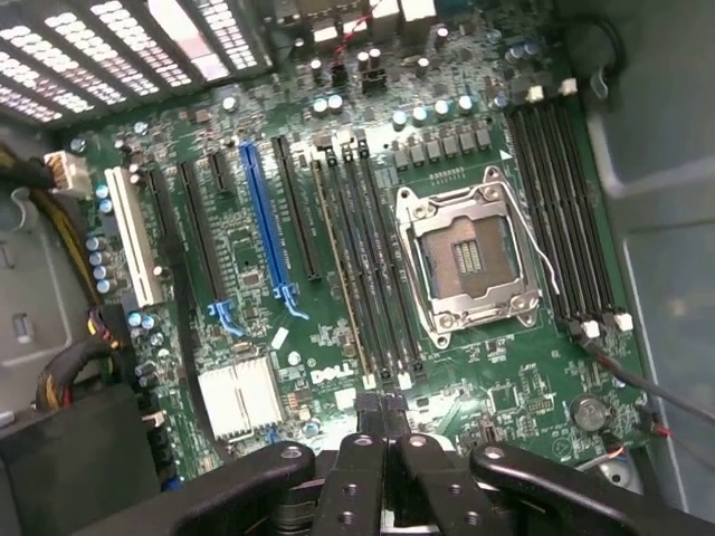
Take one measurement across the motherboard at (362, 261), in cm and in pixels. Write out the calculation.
Physical size: about 30.7 cm
Endpoints: (126, 317), (604, 205)
Size in the image = sqrt((604 - 126)^2 + (317 - 205)^2) = 491 px
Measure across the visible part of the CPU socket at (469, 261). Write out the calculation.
Physical size: about 8.4 cm
Endpoints: (453, 191), (484, 322)
Size in the image = sqrt((484 - 453)^2 + (322 - 191)^2) = 135 px
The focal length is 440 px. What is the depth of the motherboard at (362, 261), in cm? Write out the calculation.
Depth = focal length * physical size / size in the image = 440 * 30.7 / 491 = 27.5 cm
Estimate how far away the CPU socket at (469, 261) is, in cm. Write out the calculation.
Depth = focal length * physical size / size in the image = 440 * 8.4 / 135 = 27.4 cm
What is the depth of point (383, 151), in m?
0.276
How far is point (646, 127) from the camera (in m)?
0.230
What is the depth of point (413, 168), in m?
0.276
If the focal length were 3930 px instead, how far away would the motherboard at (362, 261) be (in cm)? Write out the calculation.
Depth = focal length * physical size / size in the image = 3930 * 30.7 / 491 = 245.7 cm
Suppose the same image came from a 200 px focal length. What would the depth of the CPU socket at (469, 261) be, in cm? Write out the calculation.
Depth = focal length * physical size / size in the image = 200 * 8.4 / 135 = 12.4 cm
